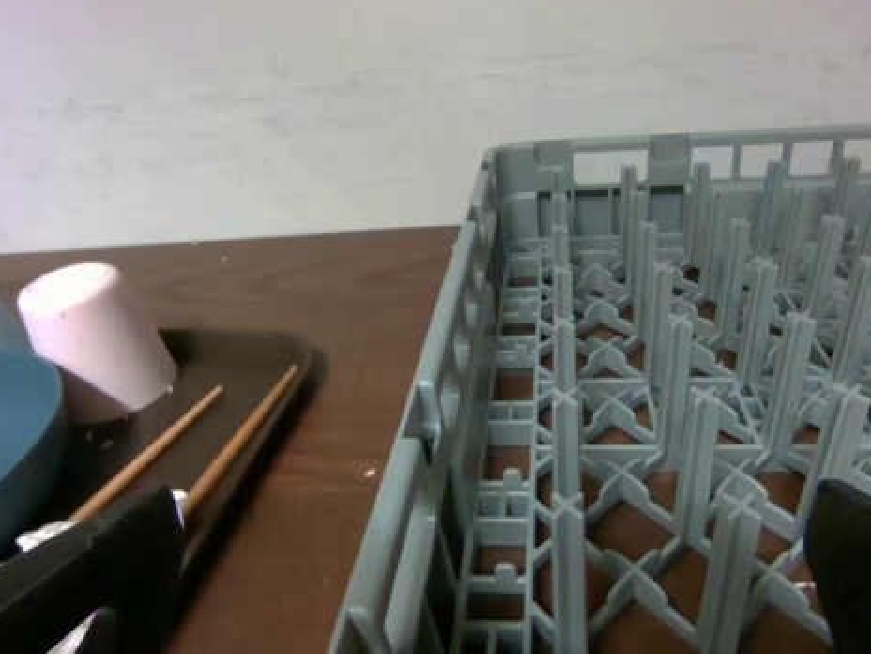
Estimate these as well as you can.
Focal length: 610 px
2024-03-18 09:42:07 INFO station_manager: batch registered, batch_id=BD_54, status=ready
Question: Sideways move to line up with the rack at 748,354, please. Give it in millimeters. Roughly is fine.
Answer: 142 millimetres right

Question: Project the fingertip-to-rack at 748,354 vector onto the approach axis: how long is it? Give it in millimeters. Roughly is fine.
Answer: 236 millimetres

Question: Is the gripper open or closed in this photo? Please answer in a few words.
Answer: The gripper is open.

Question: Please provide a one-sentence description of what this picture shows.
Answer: The picture shows a grey plastic dish rack on a dark brown wooden surface, beside a dark tray holding an upturned pale pink cup, a blue bowl and a pair of wooden chopsticks, with a pale wall behind.

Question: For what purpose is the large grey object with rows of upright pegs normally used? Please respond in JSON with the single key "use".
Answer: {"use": "holding dishes upright for washing or drying"}

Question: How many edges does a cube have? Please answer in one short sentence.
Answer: A cube has twelve edges.

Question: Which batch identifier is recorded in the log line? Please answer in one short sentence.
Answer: The recorded batch identifier is BD_54.

